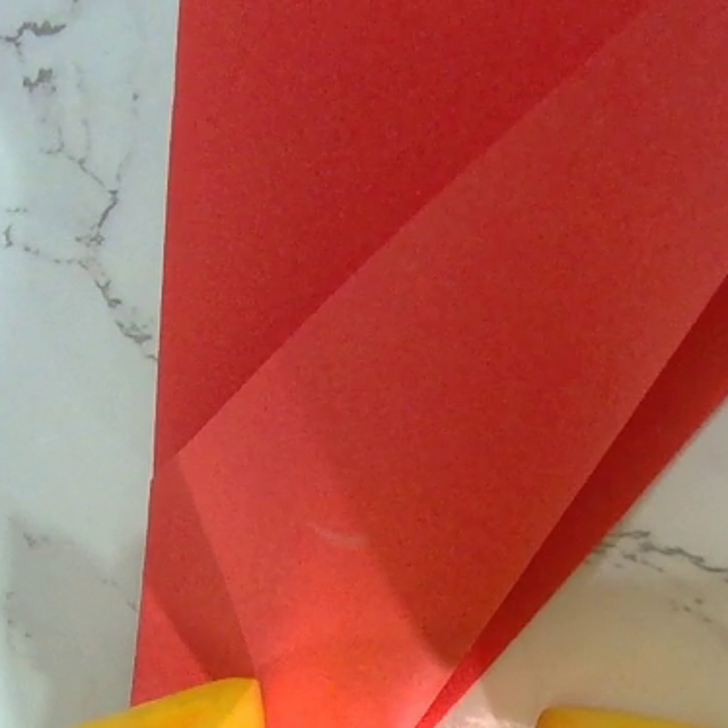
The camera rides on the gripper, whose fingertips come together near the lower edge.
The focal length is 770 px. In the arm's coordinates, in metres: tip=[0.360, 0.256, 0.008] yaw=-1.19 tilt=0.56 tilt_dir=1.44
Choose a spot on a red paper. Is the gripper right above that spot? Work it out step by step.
Red paper: pixel (355, 512)
Where the gripper would land: (417, 722)
Gap right in the image ≈ -0.005 m
Gap up in the image ≈ 0.028 m
Image right, in the arm's axes = (cos(yaw), sin(yaw)) = (cos(-1.19), sin(-1.19)) = (0.372, -0.928)
Image up, in the arm's axes = (-sin(yaw), cos(yaw)) = (0.928, 0.372)
Move = gap right * image right + gap up * image up = -0.005 * (0.372, -0.928) + 0.028 * (0.928, 0.372) = (0.024, 0.015) m
Goal = tip + move = (0.360, 0.256) + (0.024, 0.015) = (0.384, 0.271) m
Distance to move = sqrt(0.024^2 + 0.015^2) = 0.028 m
Lined up (within 0.02 m)? 0.028 >= 0.02, so no
